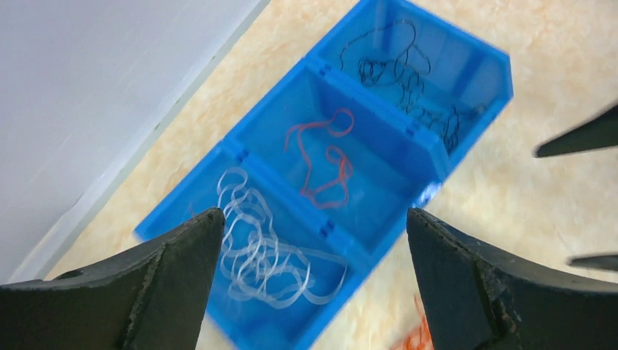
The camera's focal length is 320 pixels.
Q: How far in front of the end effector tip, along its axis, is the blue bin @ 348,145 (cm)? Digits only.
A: 26.7
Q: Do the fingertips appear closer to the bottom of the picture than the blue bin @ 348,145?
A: yes
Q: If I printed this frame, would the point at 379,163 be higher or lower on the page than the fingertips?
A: higher
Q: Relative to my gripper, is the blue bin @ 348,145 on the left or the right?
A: right
